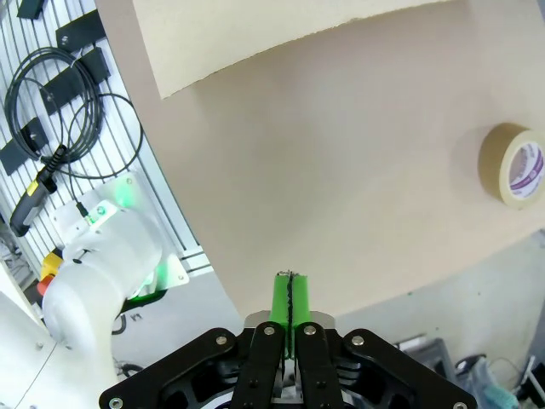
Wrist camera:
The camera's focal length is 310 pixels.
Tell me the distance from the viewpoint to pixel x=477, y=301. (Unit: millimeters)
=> 1559
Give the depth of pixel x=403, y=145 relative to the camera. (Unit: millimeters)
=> 345
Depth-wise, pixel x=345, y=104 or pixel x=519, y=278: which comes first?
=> pixel x=345, y=104
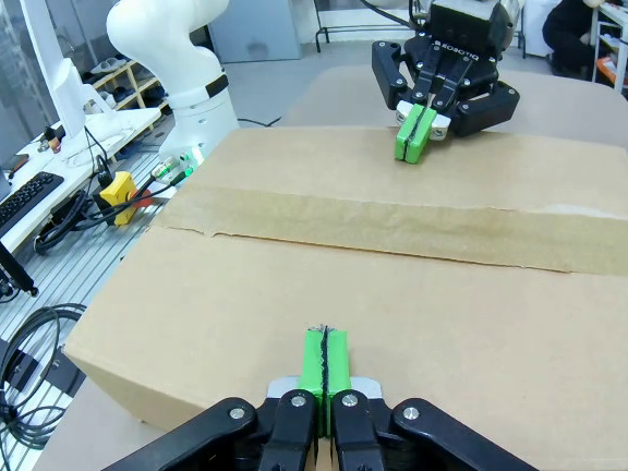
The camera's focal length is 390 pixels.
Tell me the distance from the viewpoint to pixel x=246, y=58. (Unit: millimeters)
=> 3696
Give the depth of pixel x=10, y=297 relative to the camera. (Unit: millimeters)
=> 604
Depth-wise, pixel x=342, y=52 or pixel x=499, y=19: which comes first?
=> pixel x=499, y=19
